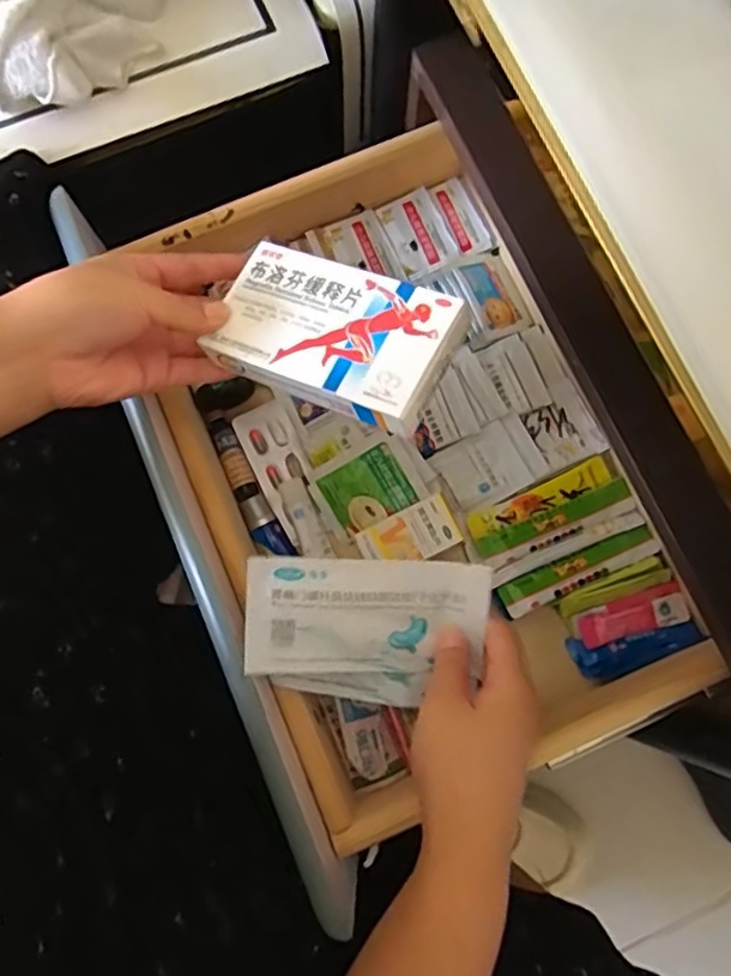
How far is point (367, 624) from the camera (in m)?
0.36
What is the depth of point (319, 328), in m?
0.35
